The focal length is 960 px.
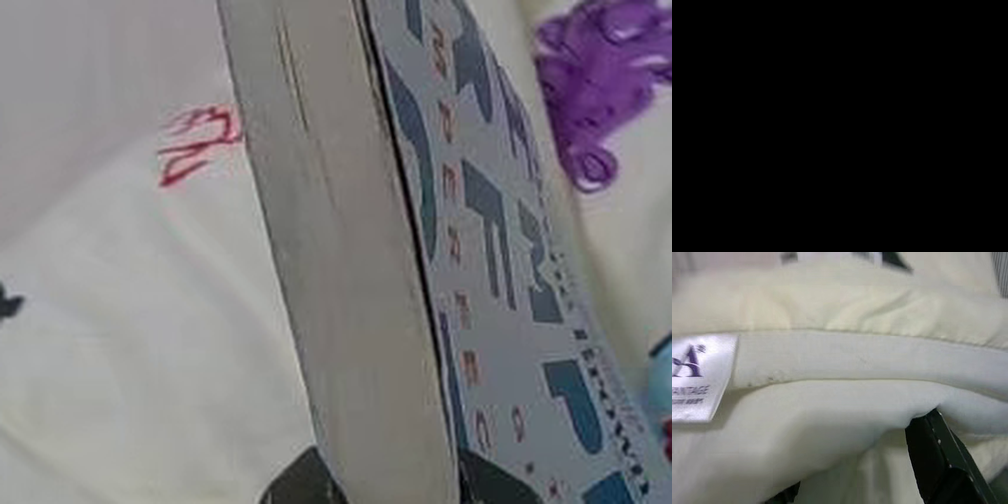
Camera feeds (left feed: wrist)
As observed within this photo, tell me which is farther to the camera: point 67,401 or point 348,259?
point 67,401

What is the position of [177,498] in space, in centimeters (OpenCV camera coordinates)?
(-3.6, 5.6, 21.3)

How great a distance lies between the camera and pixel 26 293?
0.918 feet

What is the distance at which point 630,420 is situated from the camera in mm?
208

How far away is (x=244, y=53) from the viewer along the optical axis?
0.341 feet

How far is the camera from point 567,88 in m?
0.369

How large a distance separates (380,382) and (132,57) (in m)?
0.529

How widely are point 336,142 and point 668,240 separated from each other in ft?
0.746

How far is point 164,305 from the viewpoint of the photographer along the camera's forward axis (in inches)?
10.48

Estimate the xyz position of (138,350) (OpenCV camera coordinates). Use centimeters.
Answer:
(-5.3, 2.6, 25.2)

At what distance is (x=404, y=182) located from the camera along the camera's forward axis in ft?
0.331

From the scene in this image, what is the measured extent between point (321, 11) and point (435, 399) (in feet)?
0.143

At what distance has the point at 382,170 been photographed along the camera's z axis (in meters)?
0.100

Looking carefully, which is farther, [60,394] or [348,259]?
[60,394]

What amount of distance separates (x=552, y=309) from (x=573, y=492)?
0.128 ft

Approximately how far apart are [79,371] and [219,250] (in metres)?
0.059

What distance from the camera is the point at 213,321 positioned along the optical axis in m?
0.260

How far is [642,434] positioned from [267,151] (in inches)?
5.62

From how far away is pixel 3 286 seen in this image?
11.21 inches

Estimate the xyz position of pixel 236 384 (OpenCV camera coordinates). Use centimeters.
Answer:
(-2.5, 3.4, 24.1)

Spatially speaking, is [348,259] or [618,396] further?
[618,396]
